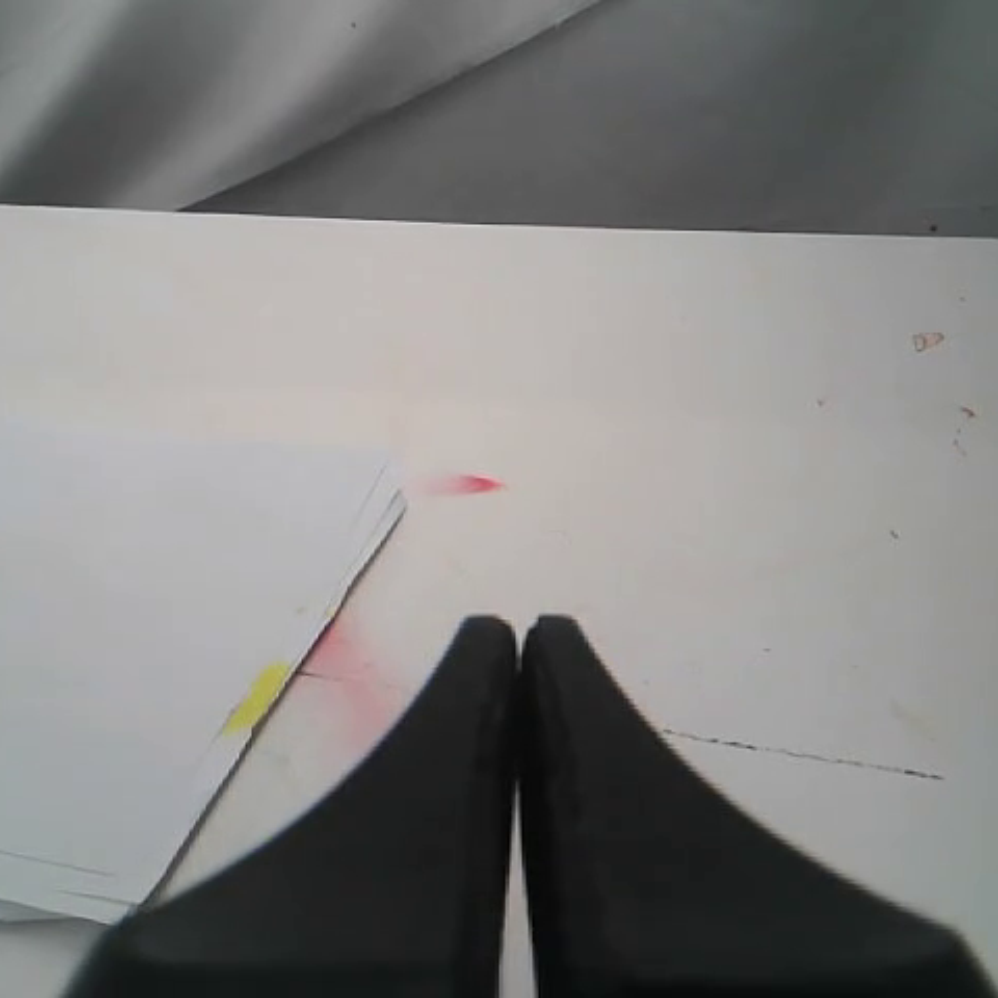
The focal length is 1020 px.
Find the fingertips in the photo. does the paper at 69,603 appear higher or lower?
higher

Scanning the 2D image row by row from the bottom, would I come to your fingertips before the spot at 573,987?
no

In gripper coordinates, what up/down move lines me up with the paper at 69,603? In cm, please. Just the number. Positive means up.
-11.7

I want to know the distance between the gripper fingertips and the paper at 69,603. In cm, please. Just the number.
32.3

